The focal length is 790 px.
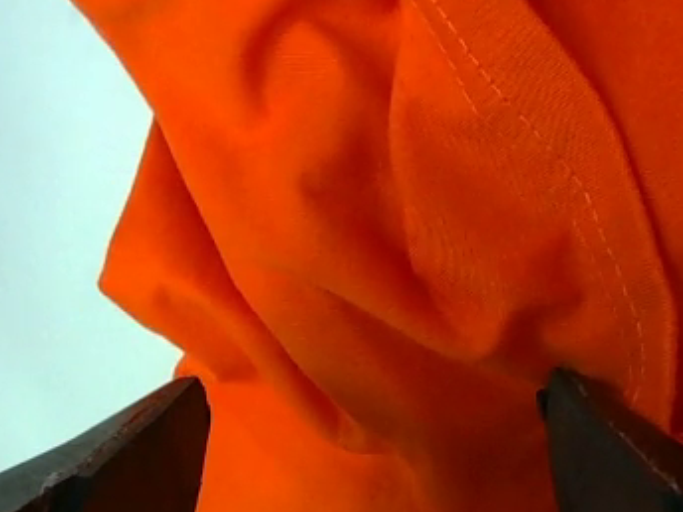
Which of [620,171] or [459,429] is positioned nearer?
[620,171]

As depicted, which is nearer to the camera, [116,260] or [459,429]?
[459,429]

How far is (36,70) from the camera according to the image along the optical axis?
26.0 cm

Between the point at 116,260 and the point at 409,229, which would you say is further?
the point at 116,260

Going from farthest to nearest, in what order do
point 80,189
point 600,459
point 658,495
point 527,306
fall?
point 80,189 > point 527,306 > point 600,459 > point 658,495

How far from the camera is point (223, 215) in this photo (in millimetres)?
156

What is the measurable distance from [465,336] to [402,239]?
0.071 feet

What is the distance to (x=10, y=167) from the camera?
0.908ft

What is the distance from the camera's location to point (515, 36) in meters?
0.127

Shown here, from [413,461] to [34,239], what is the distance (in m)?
0.173

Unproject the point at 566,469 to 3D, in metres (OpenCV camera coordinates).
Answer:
(0.038, 0.036, 0.128)

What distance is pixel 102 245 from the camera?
0.243 meters

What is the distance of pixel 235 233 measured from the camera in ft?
0.505

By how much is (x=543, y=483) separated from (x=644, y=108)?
0.075 metres

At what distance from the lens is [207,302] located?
17.3 cm

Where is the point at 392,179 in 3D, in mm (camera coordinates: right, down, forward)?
(10, -14, 145)

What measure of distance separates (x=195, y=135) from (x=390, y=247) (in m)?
0.045

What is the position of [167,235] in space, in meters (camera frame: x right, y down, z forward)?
(-0.038, -0.004, 0.177)

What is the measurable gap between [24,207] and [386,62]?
173 millimetres

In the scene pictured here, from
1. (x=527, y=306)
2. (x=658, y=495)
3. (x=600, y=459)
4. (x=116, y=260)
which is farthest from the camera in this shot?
(x=116, y=260)

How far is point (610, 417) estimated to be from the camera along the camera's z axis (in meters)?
0.109

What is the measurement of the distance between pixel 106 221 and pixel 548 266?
15.3cm

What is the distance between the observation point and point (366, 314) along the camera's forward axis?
0.484 ft
